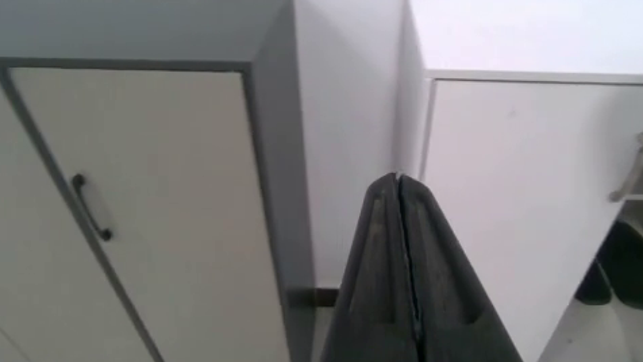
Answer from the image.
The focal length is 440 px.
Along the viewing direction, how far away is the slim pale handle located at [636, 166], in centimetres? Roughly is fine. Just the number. 44
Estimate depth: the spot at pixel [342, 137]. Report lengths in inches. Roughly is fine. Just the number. 30
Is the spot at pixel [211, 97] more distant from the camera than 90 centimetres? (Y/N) N
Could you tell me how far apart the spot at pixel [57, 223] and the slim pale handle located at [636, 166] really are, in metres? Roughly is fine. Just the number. 0.67
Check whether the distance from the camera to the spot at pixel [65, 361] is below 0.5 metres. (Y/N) N
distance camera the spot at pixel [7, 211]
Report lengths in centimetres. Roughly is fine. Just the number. 58
